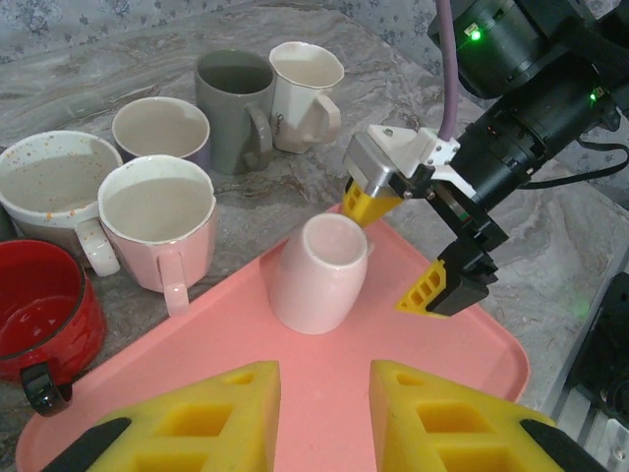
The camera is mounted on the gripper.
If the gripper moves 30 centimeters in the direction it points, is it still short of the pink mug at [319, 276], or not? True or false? false
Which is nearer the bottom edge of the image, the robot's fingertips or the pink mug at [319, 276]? the robot's fingertips
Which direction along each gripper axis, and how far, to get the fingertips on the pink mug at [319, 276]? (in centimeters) left by 0.3 centimeters; down by 8.3 centimeters; forward by 18.5 centimeters
